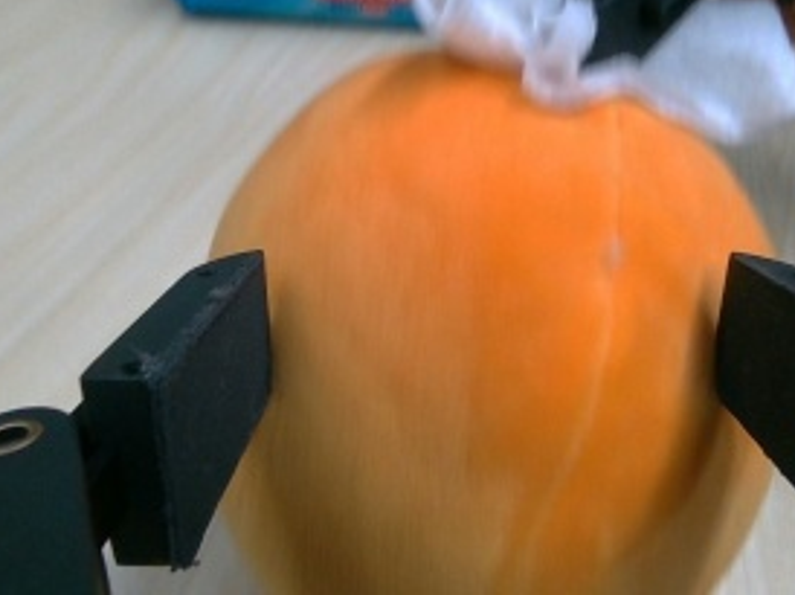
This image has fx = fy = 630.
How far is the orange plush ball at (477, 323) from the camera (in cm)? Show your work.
Real size ≈ 6.7 cm
Edge pixels: (274, 323), (715, 323)
Apparent size = 715 - 274 = 441 px
Depth = focal length · real size / apparent size = 630 · 6.7 / 441 = 9.6 cm
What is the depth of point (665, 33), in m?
0.131
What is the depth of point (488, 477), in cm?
9.2
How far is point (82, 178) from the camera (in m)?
0.229
